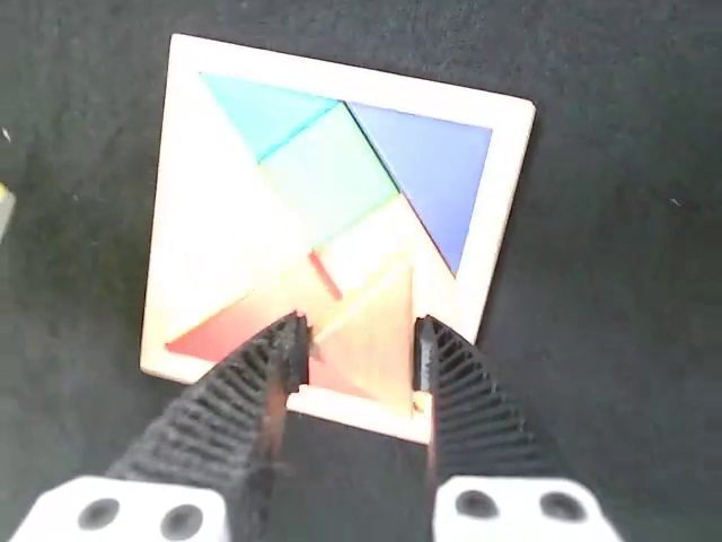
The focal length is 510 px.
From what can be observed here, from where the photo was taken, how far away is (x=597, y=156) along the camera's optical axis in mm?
168

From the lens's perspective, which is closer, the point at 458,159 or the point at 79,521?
the point at 79,521

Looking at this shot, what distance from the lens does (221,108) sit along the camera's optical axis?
0.18 meters

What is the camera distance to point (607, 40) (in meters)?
0.16

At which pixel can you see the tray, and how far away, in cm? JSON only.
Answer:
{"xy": [509, 192], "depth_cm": 16.9}

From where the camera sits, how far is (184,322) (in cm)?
20.0

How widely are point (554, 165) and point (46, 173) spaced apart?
0.19 m

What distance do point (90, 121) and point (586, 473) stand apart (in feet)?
0.74

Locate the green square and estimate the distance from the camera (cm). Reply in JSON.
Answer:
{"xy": [327, 169], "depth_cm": 17.7}

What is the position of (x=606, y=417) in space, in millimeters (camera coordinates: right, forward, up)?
(92, 188, -56)

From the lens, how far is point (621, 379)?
184 mm

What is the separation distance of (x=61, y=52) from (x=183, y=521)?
0.18 meters

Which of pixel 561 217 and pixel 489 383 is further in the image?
pixel 561 217

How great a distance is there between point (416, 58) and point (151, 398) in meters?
0.17

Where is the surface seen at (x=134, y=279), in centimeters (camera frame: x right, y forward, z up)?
(-8.6, 20.1, -0.6)

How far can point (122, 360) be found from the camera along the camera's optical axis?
21.0cm

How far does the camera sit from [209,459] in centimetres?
8.4

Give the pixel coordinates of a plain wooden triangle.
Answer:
(369, 329)

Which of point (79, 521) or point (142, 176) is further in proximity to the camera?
point (142, 176)

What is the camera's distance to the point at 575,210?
6.80 inches
